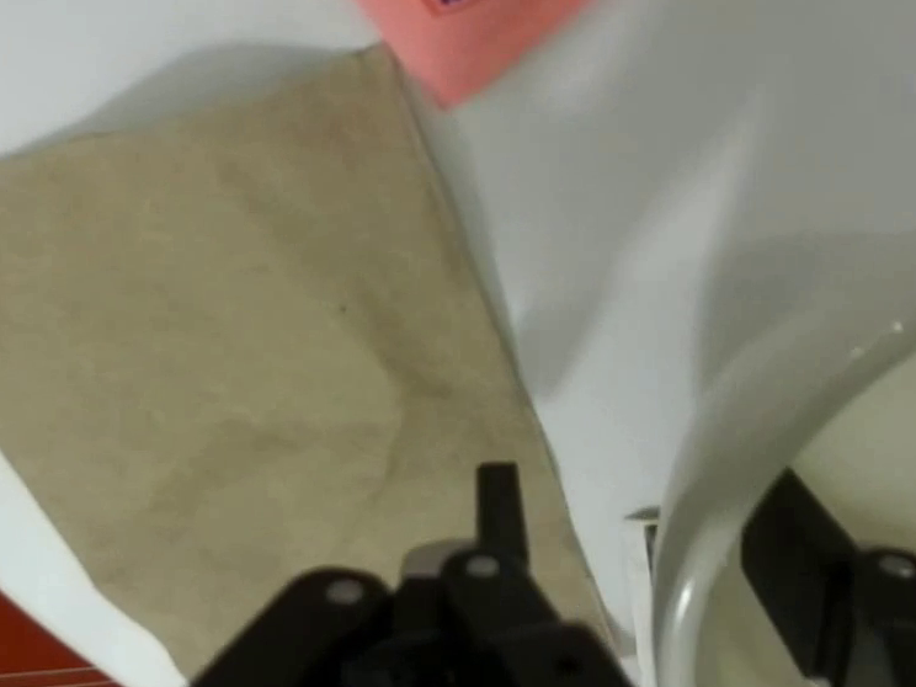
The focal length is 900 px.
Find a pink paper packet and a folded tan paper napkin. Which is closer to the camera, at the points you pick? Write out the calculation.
Pink paper packet: at (480, 25), depth ≈ 14.6 cm
Folded tan paper napkin: at (202, 344), depth ≈ 17.4 cm
Depths: 14.6 < 17.4
Closer to the camera: pink paper packet
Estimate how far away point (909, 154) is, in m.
0.164
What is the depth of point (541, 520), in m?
0.202
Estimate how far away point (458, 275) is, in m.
0.168
